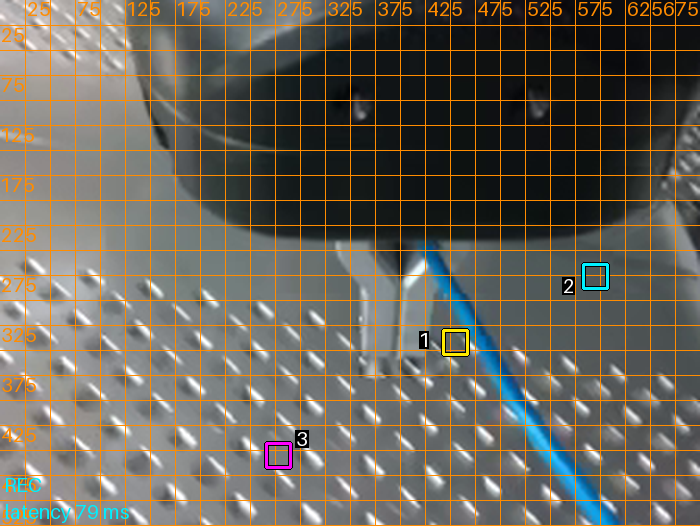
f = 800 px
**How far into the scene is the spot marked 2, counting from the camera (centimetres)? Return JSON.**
{"estimate_cm": 35.5}

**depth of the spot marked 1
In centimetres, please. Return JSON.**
{"estimate_cm": 30.4}

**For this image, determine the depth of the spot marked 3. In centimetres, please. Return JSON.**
{"estimate_cm": 24.9}

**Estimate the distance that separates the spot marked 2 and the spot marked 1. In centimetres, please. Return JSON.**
{"estimate_cm": 8.9}

